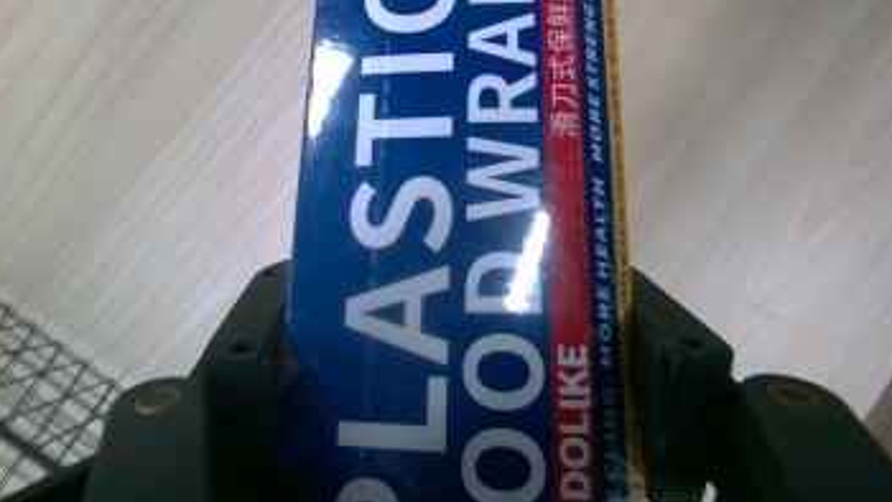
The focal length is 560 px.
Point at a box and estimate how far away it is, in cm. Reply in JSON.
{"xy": [460, 447], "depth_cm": 6.8}
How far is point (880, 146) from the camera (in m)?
0.248
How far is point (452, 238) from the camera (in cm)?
7.5
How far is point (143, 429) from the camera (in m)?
0.062
